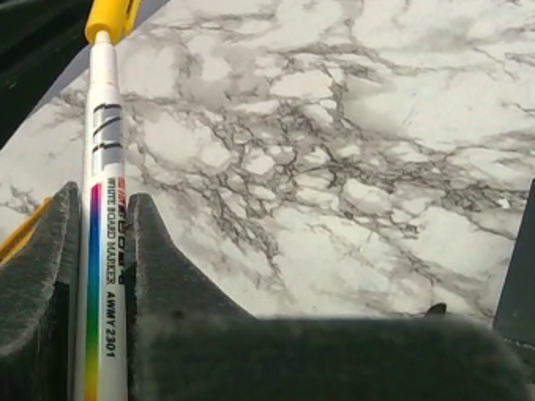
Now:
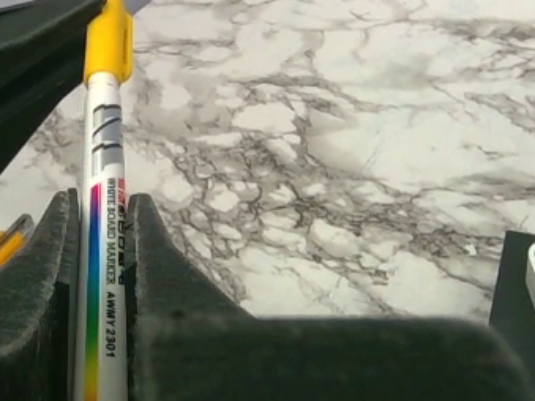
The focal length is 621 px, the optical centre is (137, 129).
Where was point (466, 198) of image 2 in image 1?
[501, 154]
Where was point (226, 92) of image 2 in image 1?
[265, 62]
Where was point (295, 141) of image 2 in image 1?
[332, 106]
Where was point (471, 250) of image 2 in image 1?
[504, 203]
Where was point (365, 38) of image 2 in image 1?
[405, 5]
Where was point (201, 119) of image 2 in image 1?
[240, 89]
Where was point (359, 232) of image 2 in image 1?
[391, 190]
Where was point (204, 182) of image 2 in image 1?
[241, 147]
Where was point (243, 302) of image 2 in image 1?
[276, 258]
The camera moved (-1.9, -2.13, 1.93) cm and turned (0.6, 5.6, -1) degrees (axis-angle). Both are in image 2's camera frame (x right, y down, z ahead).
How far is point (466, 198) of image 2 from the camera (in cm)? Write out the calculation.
Same point in image 1: (501, 154)
Lens distortion: small
Corrected for the turn = (501, 154) rotated by (-0.6, -5.6, 1) degrees = (423, 165)
Parallax in x = 423 - 466 = -43 px
Pixels from centre = 423 - 137 = 286 px
Depth = (focal length · move right - pixels from centre · move ahead) / parallax = (621 · (-1.9) - 286 · 1.93) / (-43) = (-1179.9 - 551.98) / (-43) = -1731.88 / (-43) = 40.3 cm
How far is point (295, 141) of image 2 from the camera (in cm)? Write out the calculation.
Same point in image 1: (332, 106)
Lens distortion: small
Corrected for the turn = (332, 106) rotated by (-0.6, -5.6, 1) degrees = (267, 116)
Parallax in x = 267 - 295 = -28 px
Pixels from centre = 267 - 137 = 130 px
Depth = (focal length · move right - pixels from centre · move ahead) / parallax = (621 · (-1.9) - 130 · 1.93) / (-28) = (-1179.9 - 250.9) / (-28) = -1430.8 / (-28) = 51.1 cm
